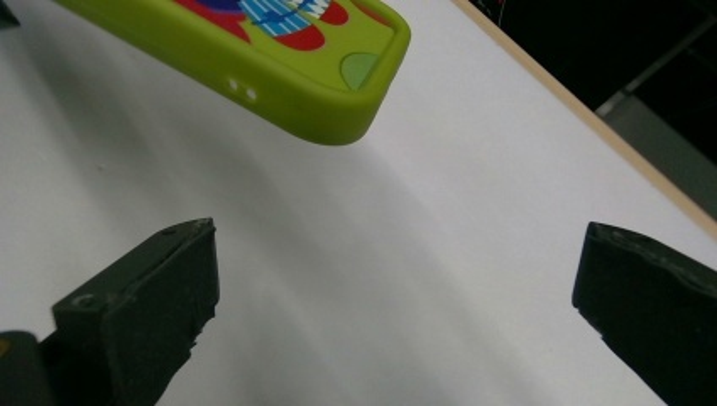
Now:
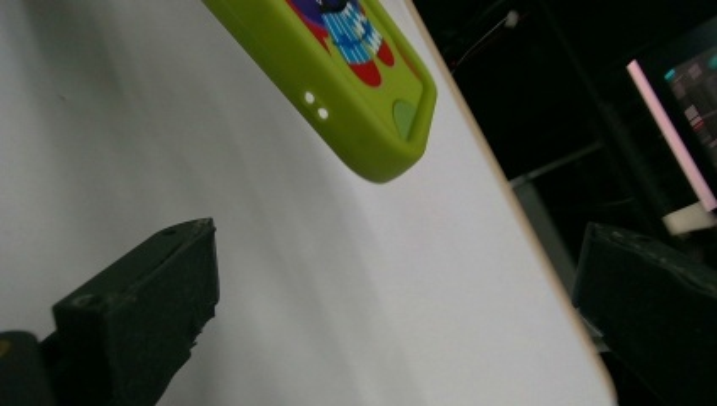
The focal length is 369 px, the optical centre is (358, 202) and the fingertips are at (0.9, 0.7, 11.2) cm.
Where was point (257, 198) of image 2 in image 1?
[277, 197]
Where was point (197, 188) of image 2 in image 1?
[216, 200]
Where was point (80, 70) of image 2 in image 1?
[108, 139]
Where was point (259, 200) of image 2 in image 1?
[279, 198]
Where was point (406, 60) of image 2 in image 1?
[367, 11]
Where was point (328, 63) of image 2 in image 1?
[233, 44]
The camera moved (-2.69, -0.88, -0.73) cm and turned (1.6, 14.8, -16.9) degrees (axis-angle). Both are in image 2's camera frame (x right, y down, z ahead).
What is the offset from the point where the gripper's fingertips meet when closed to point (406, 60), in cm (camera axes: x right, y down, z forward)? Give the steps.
Same point in image 1: (367, 11)
Lens distortion: small
Corrected for the turn = (367, 11) rotated by (-1.6, -14.8, 16.9) degrees = (326, 19)
Parallax in x = 326 − 406 = -80 px
Pixels from centre = 326 − 358 = -32 px
Depth = (focal length × move right − pixels from centre × move ahead) ÷ parallax = (369 × (-2.69) − (-32) × (-0.73)) ÷ (-80) = (-992.61 − 23.36) ÷ (-80) = -1015.97 ÷ (-80) = 12.7 cm
Right of the camera = (x − centre x) × depth ÷ focal length = (406 − 358) × 12.7 ÷ 369 = 1.7 cm
Down from the camera = (y − centre y) × depth ÷ focal length = (60 − 202) × 12.7 ÷ 369 = -4.9 cm
From the fingertips = (right, down, depth) − fingertips = (1.7, -4.9, 12.7) − (0.9, 0.7, 11.2) = (0.8, -5.6, 1.5) cm
Between the fingers? no
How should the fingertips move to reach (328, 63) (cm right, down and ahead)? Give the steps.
Same point in image 1: (233, 44)
Lens distortion: small
Corrected for the turn = (233, 44) rotated by (-1.6, -14.8, 16.9) degrees = (177, -8)
Parallax in x = 177 − 328 = -151 px
Pixels from centre = 177 − 358 = -181 px
Depth = (focal length × move right − pixels from centre × move ahead) ÷ parallax = (369 × (-2.69) − (-181) × (-0.73)) ÷ (-151) = (-992.61 − 132.13) ÷ (-151) = -1124.74 ÷ (-151) = 7.4 cm
Right of the camera = (x − centre x) × depth ÷ focal length = (328 − 358) × 7.4 ÷ 369 = -0.6 cm
Down from the camera = (y − centre y) × depth ÷ focal length = (63 − 202) × 7.4 ÷ 369 = -2.8 cm
From the fingertips = (right, down, depth) − fingertips = (-0.6, -2.8, 7.4) − (0.9, 0.7, 11.2) = (-1.5, -3.5, -3.8) cm
Between the fingers? no
